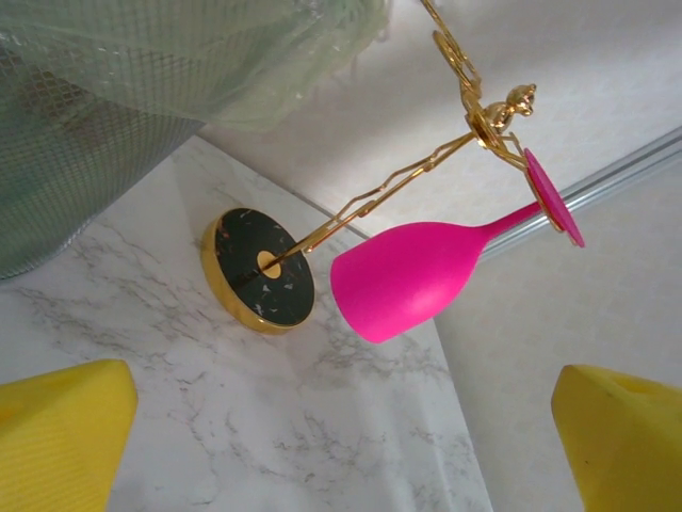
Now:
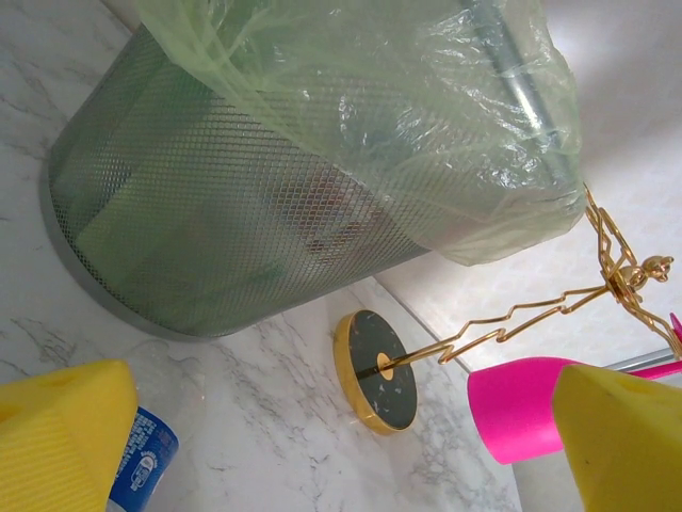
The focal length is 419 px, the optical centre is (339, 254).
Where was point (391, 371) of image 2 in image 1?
[278, 268]
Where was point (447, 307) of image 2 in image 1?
[343, 188]
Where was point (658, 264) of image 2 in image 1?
[521, 95]
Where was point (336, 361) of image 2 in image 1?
[205, 271]
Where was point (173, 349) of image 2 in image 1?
out of view
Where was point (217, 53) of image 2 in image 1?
out of view
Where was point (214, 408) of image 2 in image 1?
[22, 361]
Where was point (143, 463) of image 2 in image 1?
out of view
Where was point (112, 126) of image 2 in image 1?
out of view
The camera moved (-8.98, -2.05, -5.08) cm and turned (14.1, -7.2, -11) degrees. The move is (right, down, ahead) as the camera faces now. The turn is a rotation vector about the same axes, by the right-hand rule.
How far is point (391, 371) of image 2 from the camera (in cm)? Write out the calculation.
In image 1: (278, 268)
Lens distortion: small
Corrected for the turn = (278, 268) rotated by (-14.1, 7.2, 11) degrees = (318, 366)
Disparity in x = 318 - 391 = -73 px
Pixels from centre = 318 - 339 = -21 px
Depth = (focal length · move right - pixels from centre · move ahead) / disparity = (419 · (-8.98) - (-21) · (-5.08)) / (-73) = (-3762.62 - 106.68) / (-73) = -3869.3 / (-73) = 53.0 cm
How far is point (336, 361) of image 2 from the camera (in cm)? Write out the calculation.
In image 1: (205, 271)
Lens distortion: small
Corrected for the turn = (205, 271) rotated by (-14.1, 7.2, 11) degrees = (247, 353)
Disparity in x = 247 - 336 = -89 px
Pixels from centre = 247 - 339 = -92 px
Depth = (focal length · move right - pixels from centre · move ahead) / disparity = (419 · (-8.98) - (-92) · (-5.08)) / (-89) = (-3762.62 - 467.36) / (-89) = -4229.98 / (-89) = 47.5 cm
